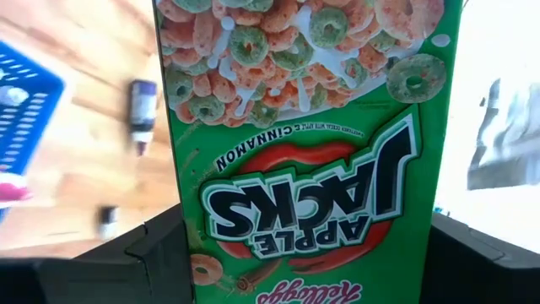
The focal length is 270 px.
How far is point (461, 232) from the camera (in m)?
0.072
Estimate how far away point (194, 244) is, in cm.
7.6
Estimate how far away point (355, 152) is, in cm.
6.9
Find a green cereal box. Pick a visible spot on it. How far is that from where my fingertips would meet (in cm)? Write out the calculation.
Where the fingertips would meet: at (297, 202), depth: about 11.0 cm
Green cereal box: at (308, 80), depth: about 6.6 cm
Ahead = object depth - fingertip depth = 6.6 - 11.0 = -4.4 cm
Right of the fingertips: about -0.1 cm
Down from the fingertips: about -3.7 cm
Straight-line distance = sqrt(ahead^2 + right^2 + down^2) = sqrt((-4.4)^2 + (-0.1)^2 + (-3.7)^2) = 5.7 cm
